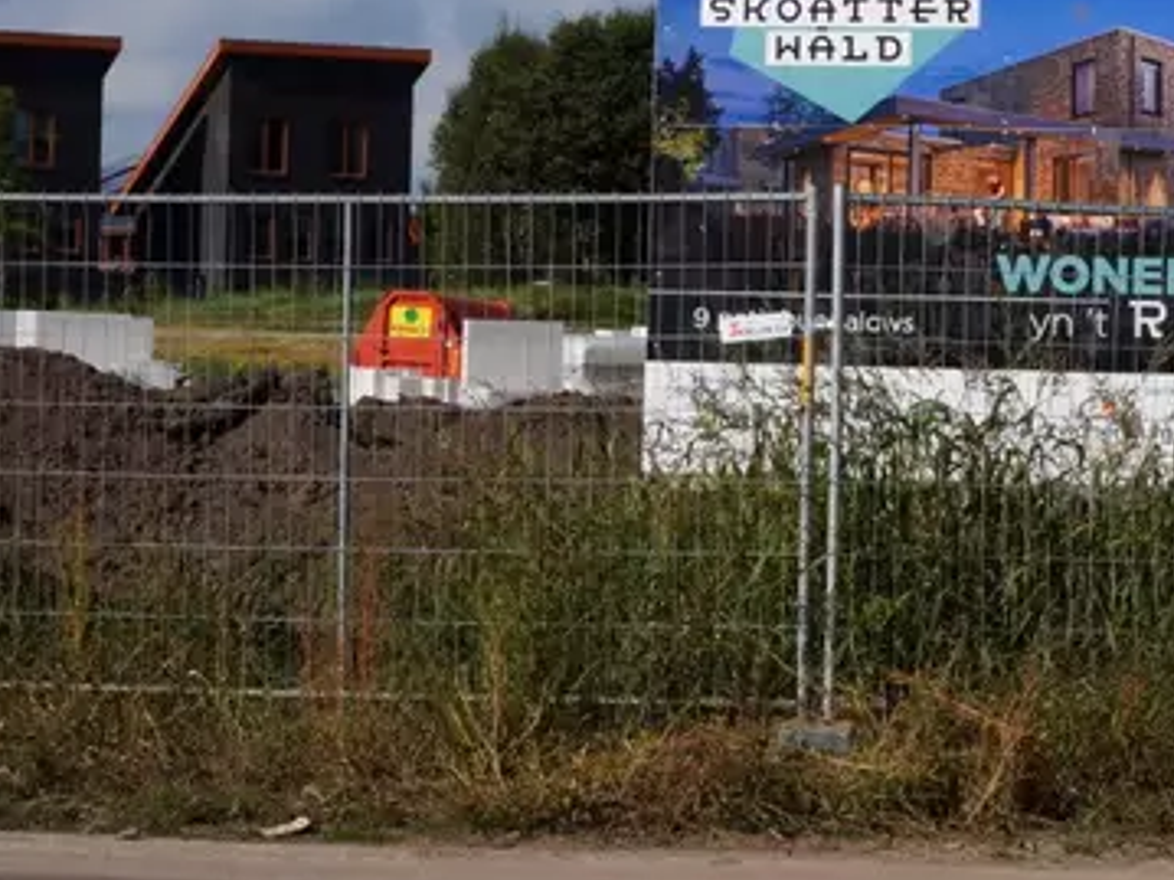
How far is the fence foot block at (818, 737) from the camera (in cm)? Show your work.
Opposite edges: (776, 732), (851, 740)
True span: about 28.2 cm
Apparent span = sqrt((851 - 776)^2 + (740 - 732)^2) = 75 px
Focal length: about 2770 px
Distance from the camera = focal length * true span / apparent span = 2770 * 28.2 / 75 = 1041.5 cm
